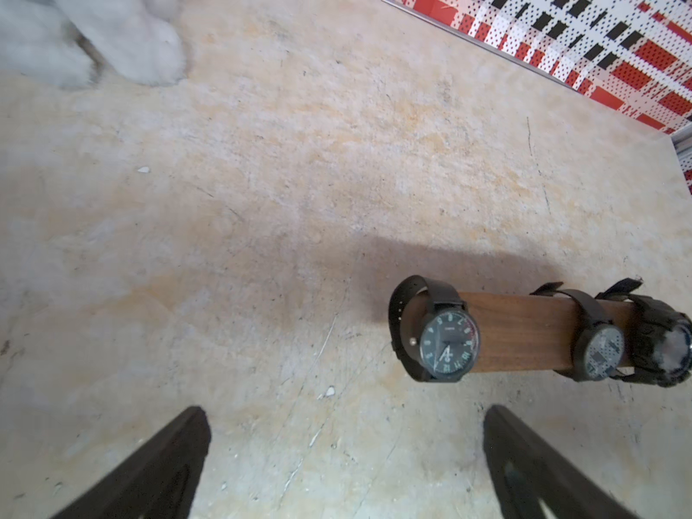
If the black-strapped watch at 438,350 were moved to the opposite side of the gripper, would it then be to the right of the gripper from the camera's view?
No.
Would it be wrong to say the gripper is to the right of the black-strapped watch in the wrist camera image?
Yes.
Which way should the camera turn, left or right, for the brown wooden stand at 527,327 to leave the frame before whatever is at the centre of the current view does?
Left.
